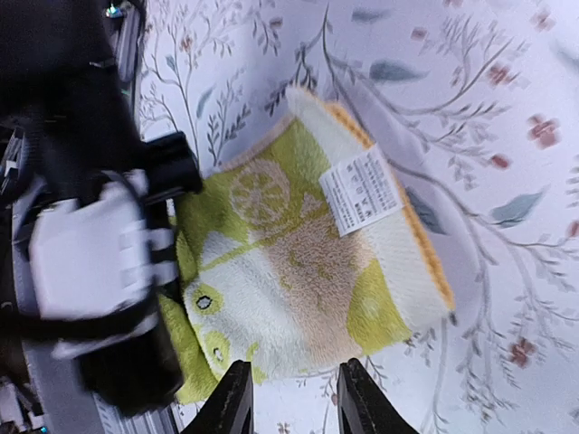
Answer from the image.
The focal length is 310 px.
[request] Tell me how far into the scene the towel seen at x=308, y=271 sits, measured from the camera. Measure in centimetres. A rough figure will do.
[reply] 15 cm
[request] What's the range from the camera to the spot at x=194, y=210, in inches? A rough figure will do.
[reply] 7 in
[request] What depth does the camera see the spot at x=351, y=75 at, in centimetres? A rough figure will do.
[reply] 16 cm
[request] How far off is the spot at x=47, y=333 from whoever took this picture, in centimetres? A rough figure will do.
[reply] 7 cm
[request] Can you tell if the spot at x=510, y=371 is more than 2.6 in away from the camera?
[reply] yes
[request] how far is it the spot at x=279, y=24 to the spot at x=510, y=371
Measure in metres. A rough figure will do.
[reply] 0.25 m
